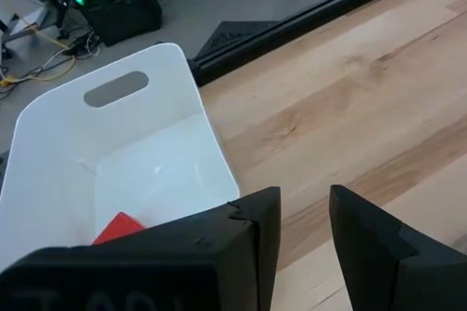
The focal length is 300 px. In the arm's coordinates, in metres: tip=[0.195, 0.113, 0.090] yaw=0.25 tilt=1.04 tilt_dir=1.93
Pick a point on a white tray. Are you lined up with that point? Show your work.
White tray: at (117, 164)
Going straight down, the gripper lands at: (321, 281)
Gap right in the picture ≈ -0.189 m
Gap up in the picture ≈ 0.116 m
Picture right, in the arm's axes = (cos(yaw), sin(yaw)) = (cos(0.25), sin(0.25)) = (0.969, 0.247)
Picture up, in the arm's axes = (-sin(yaw), cos(yaw)) = (-0.247, 0.969)
Move = gap right * picture right + gap up * picture up = -0.189 * (0.969, 0.247) + 0.116 * (-0.247, 0.969) = (-0.212, 0.066) m
Goal = tip + move = (0.195, 0.113) + (-0.212, 0.066) = (-0.017, 0.179) m
Distance to move = sqrt((-0.212)^2 + 0.066^2) = 0.222 m
Lined up (within 0.02 m)? 0.222 >= 0.02, so no
